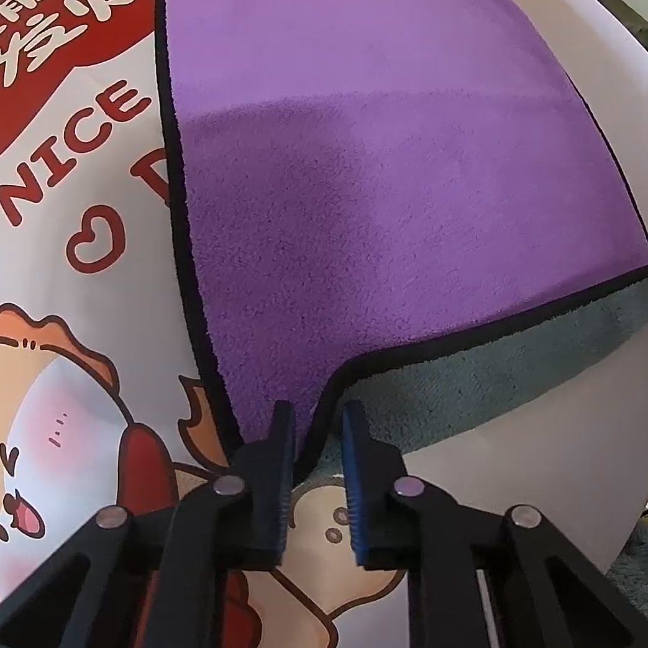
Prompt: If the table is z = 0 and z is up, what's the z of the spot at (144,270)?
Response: It's 0.000 meters up.

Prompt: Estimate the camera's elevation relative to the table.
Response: It's 0.147 meters up.

